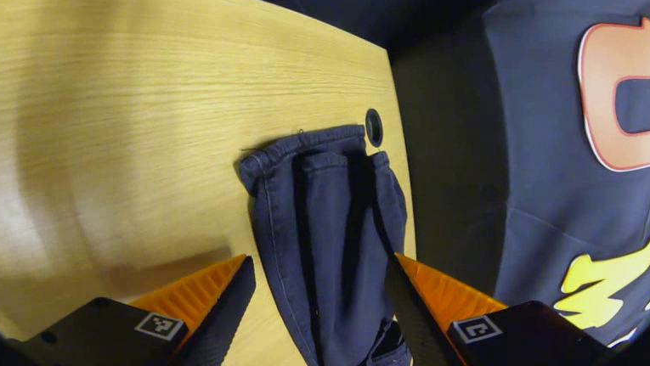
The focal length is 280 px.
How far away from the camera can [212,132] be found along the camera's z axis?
0.519 ft

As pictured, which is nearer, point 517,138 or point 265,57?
point 265,57

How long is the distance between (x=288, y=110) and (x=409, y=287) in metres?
0.175

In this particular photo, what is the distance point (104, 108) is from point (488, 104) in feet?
1.408

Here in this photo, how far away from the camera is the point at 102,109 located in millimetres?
99

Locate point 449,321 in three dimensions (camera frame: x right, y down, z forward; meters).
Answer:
(0.046, 0.061, 0.083)

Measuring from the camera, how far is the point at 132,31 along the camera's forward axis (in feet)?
0.334

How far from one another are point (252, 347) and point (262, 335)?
15 millimetres

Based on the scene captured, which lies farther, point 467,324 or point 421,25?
point 421,25

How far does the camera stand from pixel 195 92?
14.5 centimetres

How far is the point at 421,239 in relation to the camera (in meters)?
0.493

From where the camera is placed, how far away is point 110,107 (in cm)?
10.3

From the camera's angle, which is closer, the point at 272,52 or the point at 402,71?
the point at 272,52

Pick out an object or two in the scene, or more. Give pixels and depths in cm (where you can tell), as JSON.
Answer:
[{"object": "desk", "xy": [127, 123], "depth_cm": 11.2}, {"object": "jeans", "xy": [330, 250]}]

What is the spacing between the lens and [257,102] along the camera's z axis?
18.9 cm

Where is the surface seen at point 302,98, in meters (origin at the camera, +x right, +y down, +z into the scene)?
(-0.020, -0.085, 0.232)

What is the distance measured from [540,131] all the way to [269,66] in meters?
0.374

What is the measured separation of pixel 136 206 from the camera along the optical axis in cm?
11.8
